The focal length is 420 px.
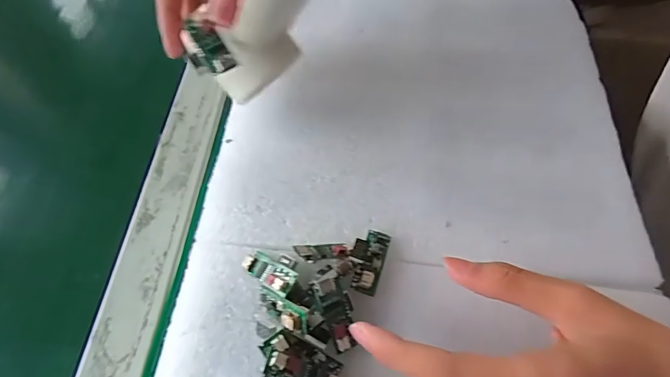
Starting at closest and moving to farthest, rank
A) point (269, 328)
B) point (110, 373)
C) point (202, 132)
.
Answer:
point (269, 328)
point (110, 373)
point (202, 132)

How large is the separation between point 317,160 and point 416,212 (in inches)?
2.89

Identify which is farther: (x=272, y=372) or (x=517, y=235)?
(x=517, y=235)

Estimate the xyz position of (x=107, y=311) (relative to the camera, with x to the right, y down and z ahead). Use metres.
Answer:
(-0.142, 0.077, 0.261)

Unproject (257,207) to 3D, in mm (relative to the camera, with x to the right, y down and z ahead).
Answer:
(-49, 12, 261)

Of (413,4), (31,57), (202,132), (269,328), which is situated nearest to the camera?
(269,328)

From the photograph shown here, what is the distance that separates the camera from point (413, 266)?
0.798ft

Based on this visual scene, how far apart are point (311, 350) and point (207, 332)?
5.8cm

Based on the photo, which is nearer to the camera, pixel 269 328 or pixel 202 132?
pixel 269 328

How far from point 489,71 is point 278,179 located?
0.647 ft

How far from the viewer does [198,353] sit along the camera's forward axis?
219 millimetres

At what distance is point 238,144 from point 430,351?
0.182 meters

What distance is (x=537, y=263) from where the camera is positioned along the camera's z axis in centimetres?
24.8

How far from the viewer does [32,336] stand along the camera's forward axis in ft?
0.889

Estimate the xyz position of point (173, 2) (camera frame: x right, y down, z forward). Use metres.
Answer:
(-0.097, -0.111, 0.249)

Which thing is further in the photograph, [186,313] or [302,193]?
[302,193]

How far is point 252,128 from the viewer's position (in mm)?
294

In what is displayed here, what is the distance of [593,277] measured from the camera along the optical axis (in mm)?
244

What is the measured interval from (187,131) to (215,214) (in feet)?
0.351

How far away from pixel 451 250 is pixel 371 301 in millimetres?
59

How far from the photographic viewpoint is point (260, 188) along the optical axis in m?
0.267

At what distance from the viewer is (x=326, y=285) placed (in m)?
0.216

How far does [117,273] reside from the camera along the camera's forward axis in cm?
27.3
